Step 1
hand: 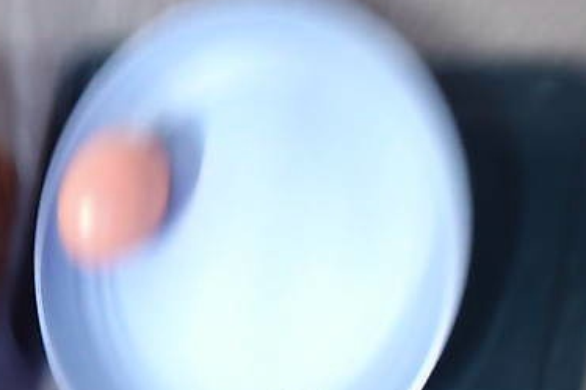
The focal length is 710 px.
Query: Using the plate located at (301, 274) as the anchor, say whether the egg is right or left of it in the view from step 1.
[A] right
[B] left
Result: B
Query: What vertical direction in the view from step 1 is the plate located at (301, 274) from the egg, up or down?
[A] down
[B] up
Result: A
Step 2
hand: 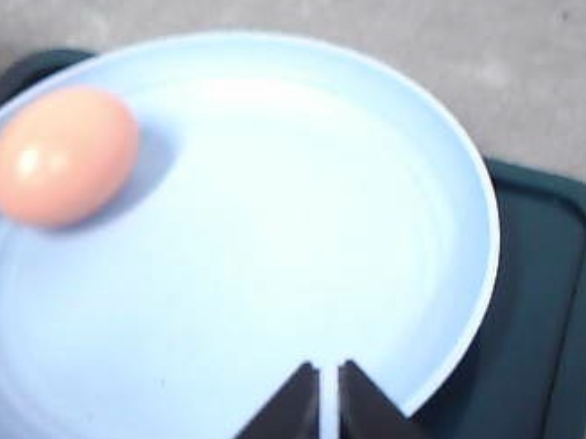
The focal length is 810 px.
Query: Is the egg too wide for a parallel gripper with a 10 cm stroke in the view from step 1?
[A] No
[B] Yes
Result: A
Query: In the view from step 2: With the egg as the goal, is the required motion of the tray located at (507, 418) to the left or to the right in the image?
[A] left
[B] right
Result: A
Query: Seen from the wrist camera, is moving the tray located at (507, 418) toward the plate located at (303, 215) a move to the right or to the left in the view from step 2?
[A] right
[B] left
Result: B
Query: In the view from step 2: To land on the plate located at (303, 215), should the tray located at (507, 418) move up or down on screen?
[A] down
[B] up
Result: B
